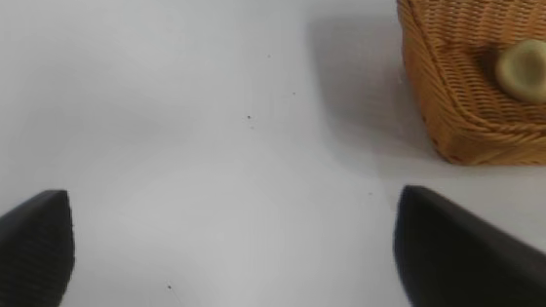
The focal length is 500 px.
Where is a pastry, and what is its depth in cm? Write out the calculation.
Location: (522, 71)
Edges: (520, 42), (520, 99)
Size in the image = 99 - 42 = 57 px
Physical size: about 5.4 cm
Distance = focal length * physical size / size in the image = 500 * 5.4 / 57 = 47.4 cm
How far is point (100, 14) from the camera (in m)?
0.536
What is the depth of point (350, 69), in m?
0.506
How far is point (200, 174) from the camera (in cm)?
41.9
